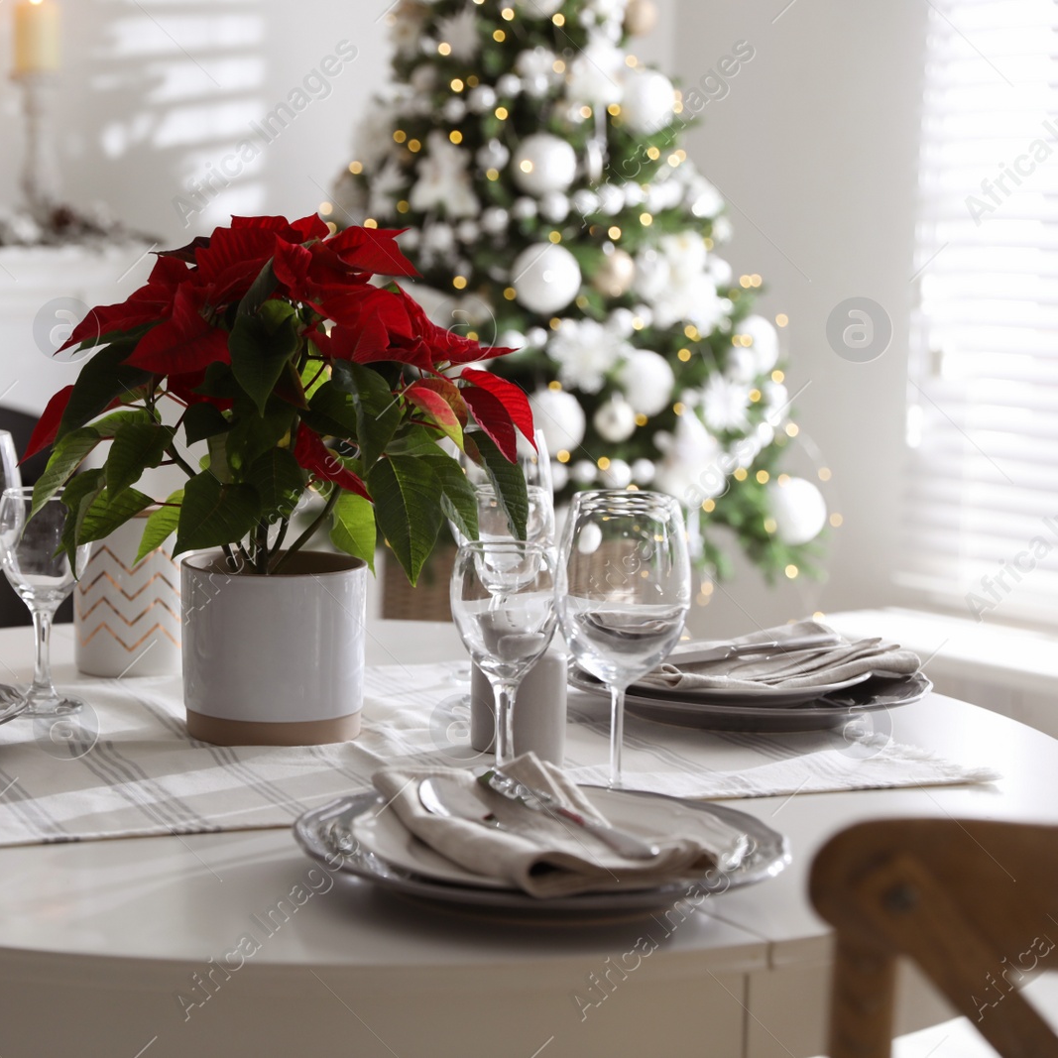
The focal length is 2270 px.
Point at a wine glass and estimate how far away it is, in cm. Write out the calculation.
Position in the image: (624, 589)
Edge pixels: (614, 785), (627, 491)
Apparent size = sqrt((627 - 614)**2 + (785 - 491)**2) = 294 px
Actual size ~ 18.2 cm
Distance = focal length * actual size / apparent size = 2270 * 18.2 / 294 = 140.5 cm
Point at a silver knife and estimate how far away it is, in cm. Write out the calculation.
Position in the image: (753, 649)
Edge pixels: (665, 660), (843, 640)
Apparent size = sqrt((843 - 665)**2 + (660 - 640)**2) = 179 px
Actual size ~ 13.4 cm
Distance = focal length * actual size / apparent size = 2270 * 13.4 / 179 = 169.9 cm
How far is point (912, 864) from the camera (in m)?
0.989
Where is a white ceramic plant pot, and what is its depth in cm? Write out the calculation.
Position in the image: (273, 650)
Edge pixels: (208, 741), (341, 555)
Apparent size = sqrt((341 - 208)**2 + (741 - 555)**2) = 229 px
Actual size ~ 15.5 cm
Distance = focal length * actual size / apparent size = 2270 * 15.5 / 229 = 153.6 cm
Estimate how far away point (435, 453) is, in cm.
149.1
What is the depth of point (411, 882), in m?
1.227
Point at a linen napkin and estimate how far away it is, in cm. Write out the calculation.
Position in the image: (555, 836)
Edge pixels: (378, 788), (733, 859)
Apparent size = sqrt((733 - 378)**2 + (859 - 788)**2) = 362 px
Actual size ~ 19.9 cm
Distance = focal length * actual size / apparent size = 2270 * 19.9 / 362 = 124.8 cm
